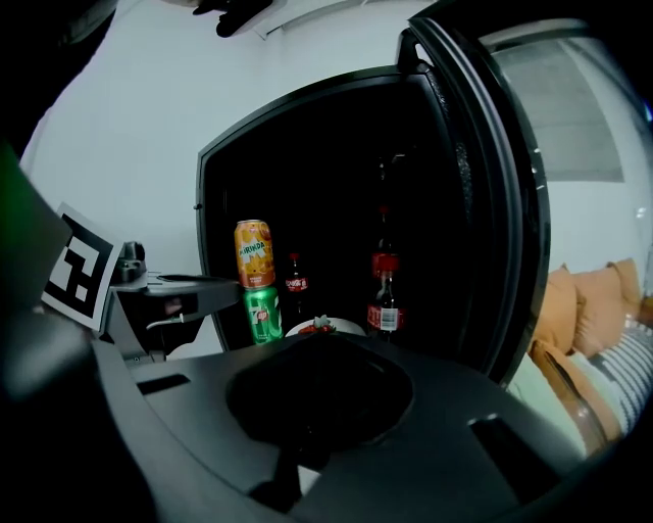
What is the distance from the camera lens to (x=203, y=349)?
436mm

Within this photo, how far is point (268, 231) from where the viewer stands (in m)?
0.242

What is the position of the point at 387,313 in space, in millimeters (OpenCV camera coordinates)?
(72, 65, 175)

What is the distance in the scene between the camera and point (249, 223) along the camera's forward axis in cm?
22.1

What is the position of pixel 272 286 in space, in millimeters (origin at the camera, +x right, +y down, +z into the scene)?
(-94, 46, 253)

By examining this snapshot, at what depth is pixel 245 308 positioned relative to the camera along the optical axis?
0.794 ft

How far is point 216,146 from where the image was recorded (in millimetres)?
175

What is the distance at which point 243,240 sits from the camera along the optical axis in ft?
0.718

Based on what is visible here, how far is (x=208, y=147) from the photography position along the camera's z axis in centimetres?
18.2

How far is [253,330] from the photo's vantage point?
24.1 cm

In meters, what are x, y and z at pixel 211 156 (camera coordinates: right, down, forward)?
(-0.183, -0.162, 0.182)

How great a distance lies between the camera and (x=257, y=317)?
23.5cm
